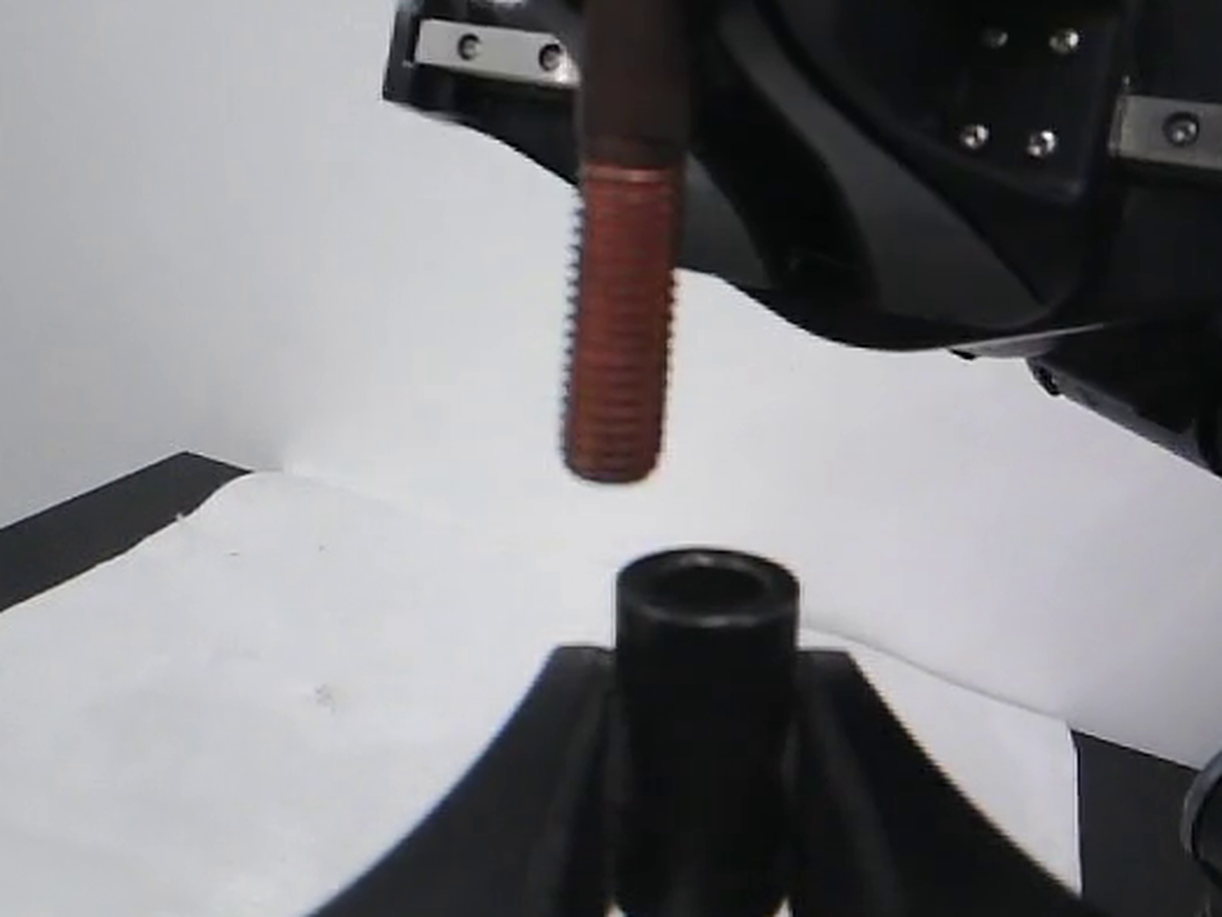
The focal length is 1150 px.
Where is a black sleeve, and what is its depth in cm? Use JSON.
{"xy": [705, 738], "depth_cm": 10.0}
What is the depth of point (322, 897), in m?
0.489
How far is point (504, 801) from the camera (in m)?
0.085
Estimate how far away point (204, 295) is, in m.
0.784
